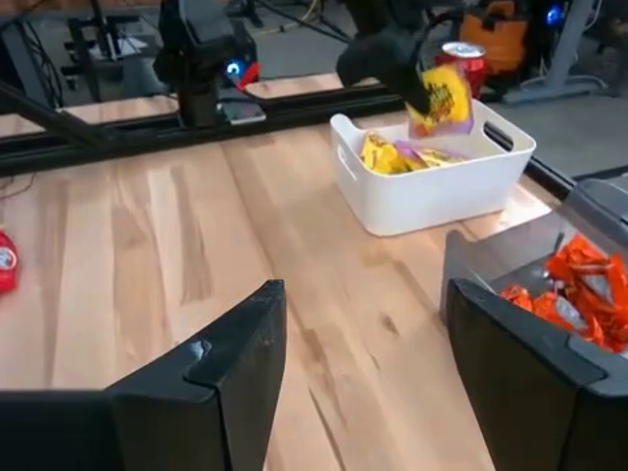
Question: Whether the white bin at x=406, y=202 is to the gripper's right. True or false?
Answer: true

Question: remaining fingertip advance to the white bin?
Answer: 31.1 centimeters

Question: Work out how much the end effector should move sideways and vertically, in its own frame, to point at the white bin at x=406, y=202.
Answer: right: 5.7 centimeters; down: 7.0 centimeters

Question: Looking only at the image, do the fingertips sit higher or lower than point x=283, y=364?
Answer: higher

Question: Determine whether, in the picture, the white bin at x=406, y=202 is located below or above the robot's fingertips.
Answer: above

